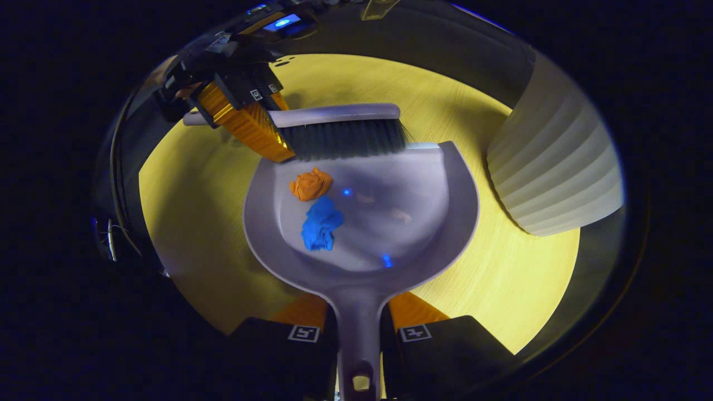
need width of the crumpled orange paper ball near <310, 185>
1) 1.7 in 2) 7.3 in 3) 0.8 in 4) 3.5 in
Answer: 1)
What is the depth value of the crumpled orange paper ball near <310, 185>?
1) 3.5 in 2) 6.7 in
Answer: 2)
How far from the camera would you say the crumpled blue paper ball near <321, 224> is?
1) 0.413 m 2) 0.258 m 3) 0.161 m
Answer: 3)
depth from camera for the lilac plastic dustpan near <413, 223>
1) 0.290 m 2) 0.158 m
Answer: 2)
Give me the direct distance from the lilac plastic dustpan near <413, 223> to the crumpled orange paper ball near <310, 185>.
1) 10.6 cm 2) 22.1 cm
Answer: 1)
